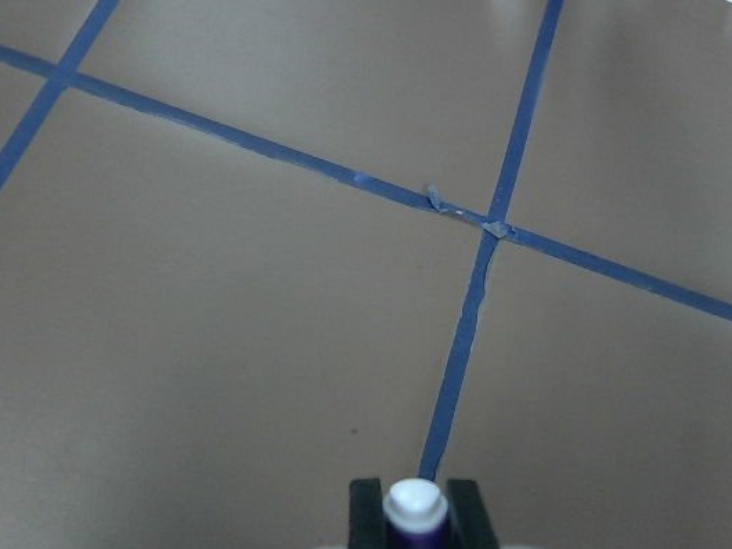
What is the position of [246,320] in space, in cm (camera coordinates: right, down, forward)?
(-5.8, 2.2, 31.2)

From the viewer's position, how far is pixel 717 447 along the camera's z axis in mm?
328

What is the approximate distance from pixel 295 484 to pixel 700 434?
209mm

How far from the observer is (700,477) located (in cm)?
32.0

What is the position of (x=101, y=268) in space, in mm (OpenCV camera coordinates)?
(-127, -3, 309)

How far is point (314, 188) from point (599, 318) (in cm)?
16.8

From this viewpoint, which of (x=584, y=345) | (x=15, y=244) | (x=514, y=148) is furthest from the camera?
(x=514, y=148)

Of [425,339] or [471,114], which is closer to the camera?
[425,339]

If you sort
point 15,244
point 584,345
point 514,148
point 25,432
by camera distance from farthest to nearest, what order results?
point 514,148
point 584,345
point 15,244
point 25,432

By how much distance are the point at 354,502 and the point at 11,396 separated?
0.693 feet

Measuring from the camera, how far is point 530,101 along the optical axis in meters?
0.391

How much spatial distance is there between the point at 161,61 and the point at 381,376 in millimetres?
212

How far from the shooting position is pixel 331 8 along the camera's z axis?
15.42 inches

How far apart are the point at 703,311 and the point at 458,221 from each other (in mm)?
146

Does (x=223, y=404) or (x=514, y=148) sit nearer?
(x=223, y=404)

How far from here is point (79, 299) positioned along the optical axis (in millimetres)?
302

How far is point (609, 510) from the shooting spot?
0.306 meters

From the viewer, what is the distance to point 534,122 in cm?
38.6

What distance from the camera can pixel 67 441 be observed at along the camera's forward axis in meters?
0.277

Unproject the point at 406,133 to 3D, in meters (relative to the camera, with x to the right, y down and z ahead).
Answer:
(0.023, -0.080, 0.367)

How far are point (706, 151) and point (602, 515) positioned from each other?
23.5 centimetres

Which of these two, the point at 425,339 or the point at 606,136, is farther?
the point at 606,136

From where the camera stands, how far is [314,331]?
0.315 meters
